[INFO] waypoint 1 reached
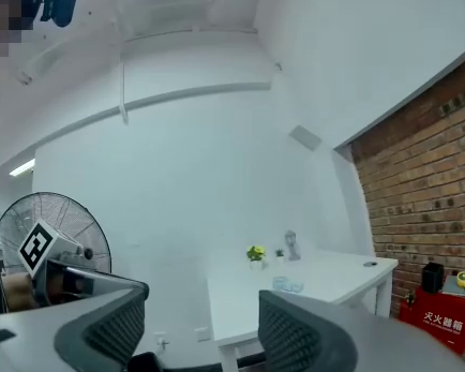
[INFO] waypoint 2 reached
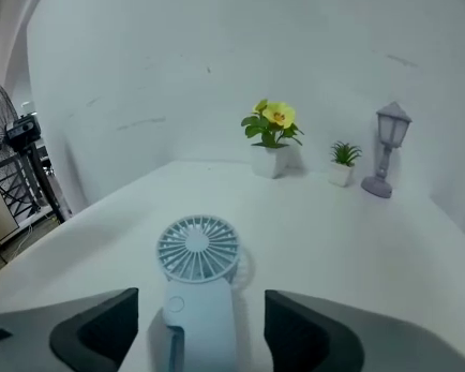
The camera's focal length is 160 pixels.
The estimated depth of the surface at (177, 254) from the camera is 8.9 cm.
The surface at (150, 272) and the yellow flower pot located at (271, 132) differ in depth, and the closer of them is the surface at (150, 272).
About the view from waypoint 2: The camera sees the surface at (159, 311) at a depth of 9.8 cm.
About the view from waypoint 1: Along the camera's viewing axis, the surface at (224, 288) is 69.2 cm out.
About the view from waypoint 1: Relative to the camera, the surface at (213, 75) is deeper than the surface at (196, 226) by 26.9 cm.
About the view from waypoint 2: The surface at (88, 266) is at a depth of 12.5 cm.
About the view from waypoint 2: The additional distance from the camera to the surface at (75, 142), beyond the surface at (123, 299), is 60.3 cm.
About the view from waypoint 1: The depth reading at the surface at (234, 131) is 117.4 cm.
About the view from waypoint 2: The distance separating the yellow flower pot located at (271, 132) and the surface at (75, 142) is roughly 102.7 cm.
